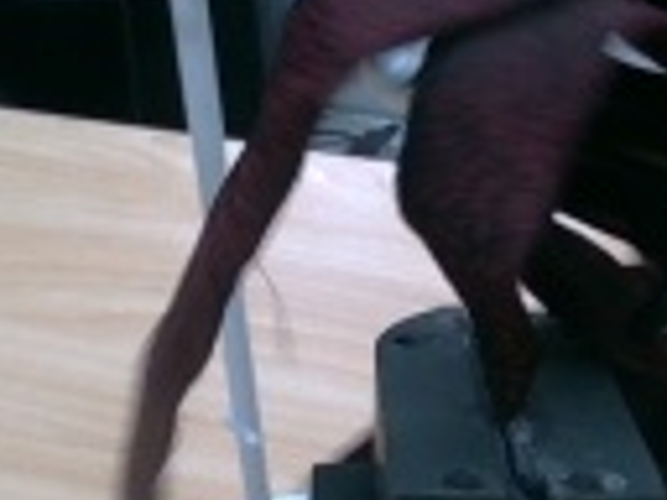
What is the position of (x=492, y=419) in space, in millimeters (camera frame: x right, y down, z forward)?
(13, 14, 91)

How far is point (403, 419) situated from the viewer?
0.290 feet

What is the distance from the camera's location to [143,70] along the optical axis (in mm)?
1480

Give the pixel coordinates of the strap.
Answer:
(471,138)

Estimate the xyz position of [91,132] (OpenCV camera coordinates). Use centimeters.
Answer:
(-11.1, -5.3, 53.6)

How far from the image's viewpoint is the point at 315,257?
43.4cm

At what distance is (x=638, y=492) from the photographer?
76 millimetres

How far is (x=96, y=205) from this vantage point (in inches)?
18.83

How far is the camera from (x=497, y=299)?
9.4cm

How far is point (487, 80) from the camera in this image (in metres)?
0.092

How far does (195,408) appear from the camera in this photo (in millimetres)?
366
